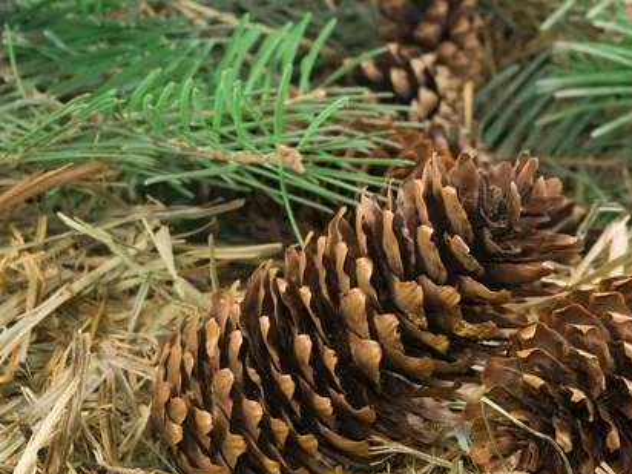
the large elongated pine cone at pixel <355, 329> major axis length (inches) = 4.2
required jaw opening for the large elongated pine cone at pixel <355, 329> (inches) = 2.0
